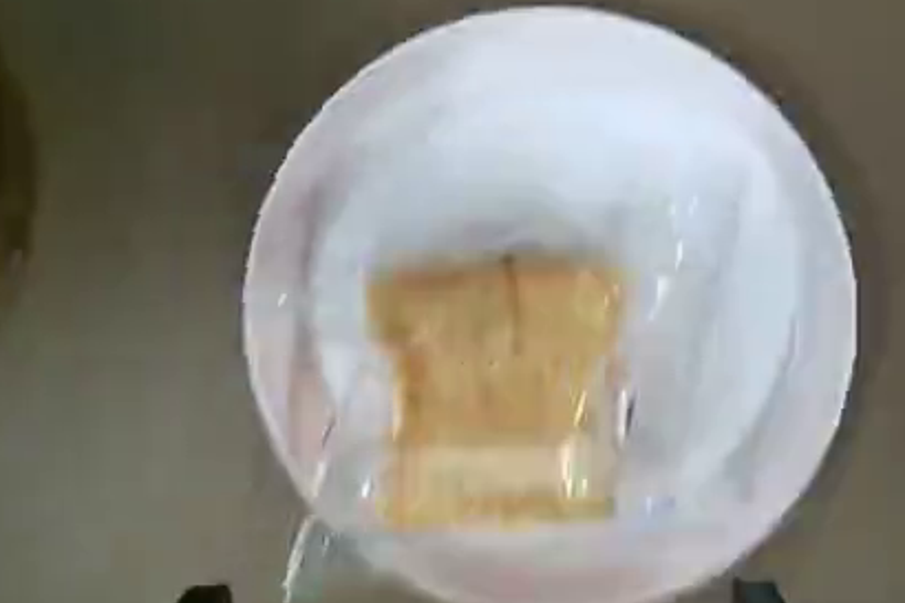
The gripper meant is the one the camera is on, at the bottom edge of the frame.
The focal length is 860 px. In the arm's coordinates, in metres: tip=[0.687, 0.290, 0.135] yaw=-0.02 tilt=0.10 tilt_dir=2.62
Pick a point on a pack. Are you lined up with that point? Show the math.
Pack: at (488, 383)
Where the gripper would land: (545, 433)
Offset right in the image ≈ -0.017 m
Offset up in the image ≈ 0.017 m
Image right, in the arm's axes = (cos(yaw), sin(yaw)) = (cos(-0.02), sin(-0.02)) = (1.000, -0.020)
Image up, in the arm's axes = (-sin(yaw), cos(yaw)) = (0.020, 1.000)
Move = offset right · image right + offset up · image up = -0.017 · (1.000, -0.020) + 0.017 · (0.020, 1.000) = (-0.017, 0.017) m
Target = tip + move = (0.687, 0.290) + (-0.017, 0.017) = (0.670, 0.307) m
Distance to move = √((-0.017)² + 0.017²) = 0.024 m
Lined up (within 0.02 m)? 0.024 ≥ 0.02, so no
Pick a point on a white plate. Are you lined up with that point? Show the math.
White plate: at (756, 197)
Where the gripper would land: (545, 433)
Offset right in the image ≈ 0.066 m
Offset up in the image ≈ 0.074 m
Image right, in the arm's axes = (cos(yaw), sin(yaw)) = (cos(-0.02), sin(-0.02)) = (1.000, -0.020)
Image up, in the arm's axes = (-sin(yaw), cos(yaw)) = (0.020, 1.000)
Move = offset right · image right + offset up · image up = 0.066 · (1.000, -0.020) + 0.074 · (0.020, 1.000) = (0.067, 0.073) m
Target = tip + move = (0.687, 0.290) + (0.067, 0.073) = (0.754, 0.363) m
Distance to move = √(0.067² + 0.073²) = 0.099 m
Lined up (within 0.02 m)? 0.099 ≥ 0.02, so no
